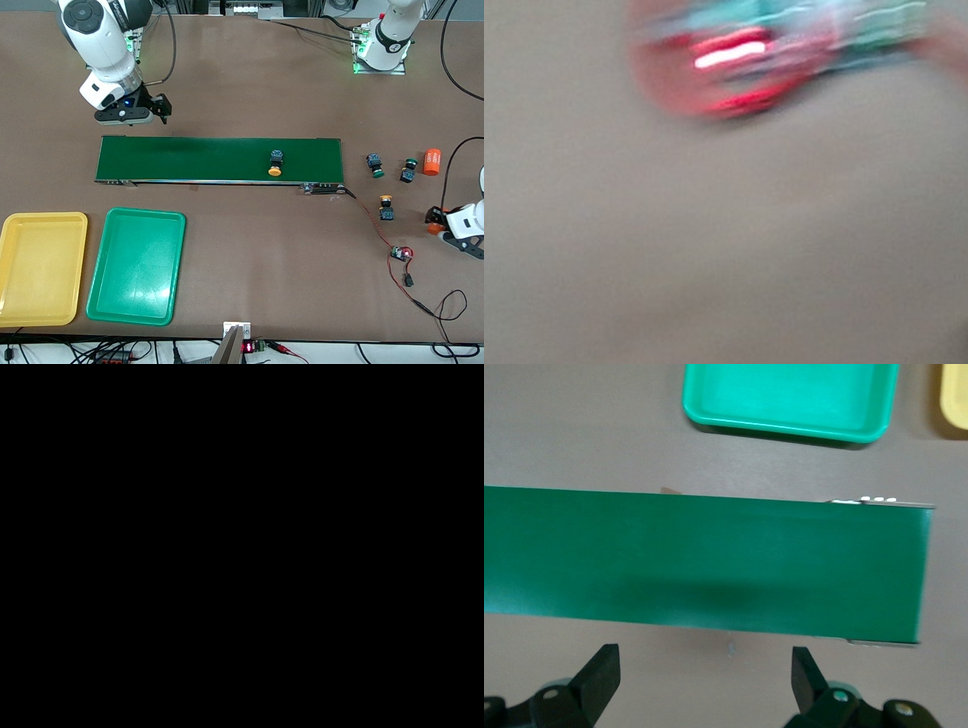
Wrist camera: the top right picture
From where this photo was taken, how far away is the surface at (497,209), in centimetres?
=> 19.0 centimetres
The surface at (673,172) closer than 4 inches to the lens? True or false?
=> False
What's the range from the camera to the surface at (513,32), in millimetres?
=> 187 millimetres
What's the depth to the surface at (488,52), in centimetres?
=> 18.7 centimetres
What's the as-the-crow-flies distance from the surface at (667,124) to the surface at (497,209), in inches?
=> 2.0 inches
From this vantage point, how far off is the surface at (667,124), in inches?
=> 7.6 inches
